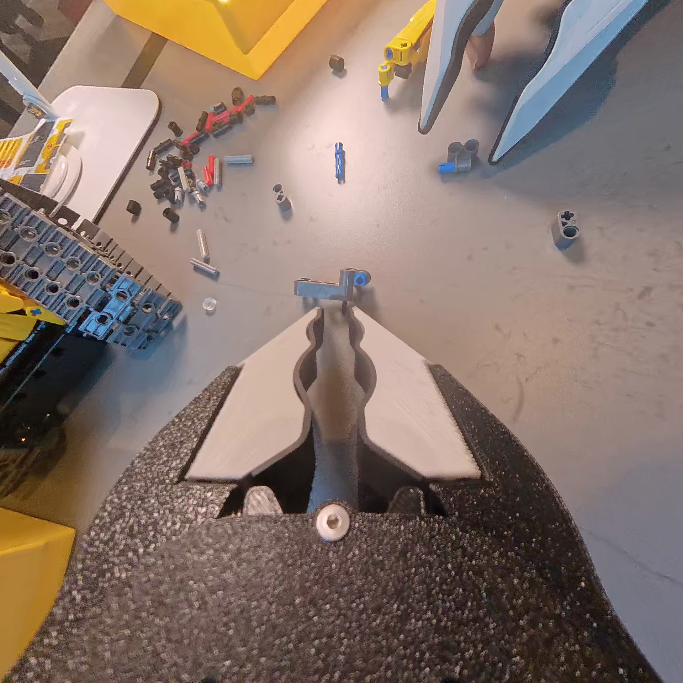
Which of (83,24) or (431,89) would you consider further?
(83,24)

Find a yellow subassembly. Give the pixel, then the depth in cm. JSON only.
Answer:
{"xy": [401, 51], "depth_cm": 16.3}

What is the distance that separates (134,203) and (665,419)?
1.090ft

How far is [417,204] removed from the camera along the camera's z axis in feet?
0.529

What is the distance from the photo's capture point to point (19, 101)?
1.650m

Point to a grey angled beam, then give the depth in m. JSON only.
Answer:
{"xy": [327, 287], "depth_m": 0.148}

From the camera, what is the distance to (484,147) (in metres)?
0.158

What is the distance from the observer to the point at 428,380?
91 mm

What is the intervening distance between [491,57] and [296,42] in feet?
0.490

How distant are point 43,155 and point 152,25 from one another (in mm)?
160

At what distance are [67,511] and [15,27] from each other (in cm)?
259.3

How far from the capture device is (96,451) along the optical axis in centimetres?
17.9

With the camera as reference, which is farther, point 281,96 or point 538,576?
point 281,96

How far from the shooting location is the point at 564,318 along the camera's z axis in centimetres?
12.7

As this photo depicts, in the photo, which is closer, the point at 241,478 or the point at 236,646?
the point at 236,646

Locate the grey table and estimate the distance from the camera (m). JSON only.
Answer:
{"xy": [480, 332], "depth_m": 0.135}

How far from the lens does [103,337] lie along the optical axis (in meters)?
0.157

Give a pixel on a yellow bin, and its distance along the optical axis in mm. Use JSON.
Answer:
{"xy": [229, 26], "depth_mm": 178}

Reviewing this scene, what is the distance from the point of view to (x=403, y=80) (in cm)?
18.5

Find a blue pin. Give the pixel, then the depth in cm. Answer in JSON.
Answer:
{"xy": [360, 280], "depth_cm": 14.5}

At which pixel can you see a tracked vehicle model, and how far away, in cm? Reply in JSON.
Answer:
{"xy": [74, 273], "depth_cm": 14.8}

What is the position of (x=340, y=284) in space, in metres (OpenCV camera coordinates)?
(0.000, -0.029, 0.146)

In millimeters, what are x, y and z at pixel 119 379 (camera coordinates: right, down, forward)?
(-146, 25, 189)
